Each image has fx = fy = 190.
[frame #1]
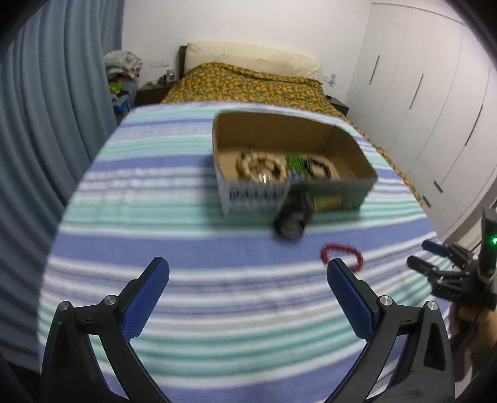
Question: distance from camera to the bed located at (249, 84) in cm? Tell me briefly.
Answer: About 172.1 centimetres.

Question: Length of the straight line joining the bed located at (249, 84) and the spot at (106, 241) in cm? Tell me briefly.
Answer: 201.2 centimetres

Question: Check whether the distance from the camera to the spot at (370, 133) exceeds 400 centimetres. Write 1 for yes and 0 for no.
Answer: 0

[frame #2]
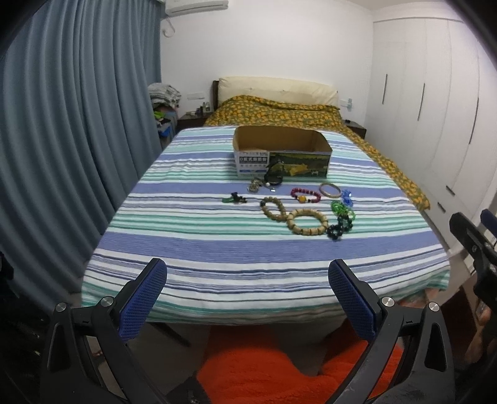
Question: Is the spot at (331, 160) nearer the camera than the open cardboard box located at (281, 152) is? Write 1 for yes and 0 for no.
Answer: 0

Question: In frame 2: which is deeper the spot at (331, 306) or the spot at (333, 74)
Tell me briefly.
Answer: Farther: the spot at (333, 74)

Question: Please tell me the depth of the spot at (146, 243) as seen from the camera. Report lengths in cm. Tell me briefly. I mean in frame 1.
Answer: It's roughly 24.1 centimetres from the lens.

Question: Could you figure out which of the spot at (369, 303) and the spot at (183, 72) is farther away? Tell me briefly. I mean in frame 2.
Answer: The spot at (183, 72) lies farther out.

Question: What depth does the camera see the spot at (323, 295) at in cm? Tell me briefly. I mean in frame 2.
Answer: I'd say 27.7 centimetres.

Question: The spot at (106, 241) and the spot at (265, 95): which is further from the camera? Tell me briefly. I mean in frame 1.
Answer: The spot at (265, 95), it's more distant.

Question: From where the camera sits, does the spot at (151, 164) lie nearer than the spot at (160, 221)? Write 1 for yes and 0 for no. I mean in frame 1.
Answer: 0

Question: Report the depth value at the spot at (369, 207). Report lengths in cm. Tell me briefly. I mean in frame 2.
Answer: The spot at (369, 207) sits about 45.2 centimetres away.

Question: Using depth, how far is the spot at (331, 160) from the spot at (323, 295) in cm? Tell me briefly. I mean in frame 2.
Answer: My estimate is 52.5 centimetres.

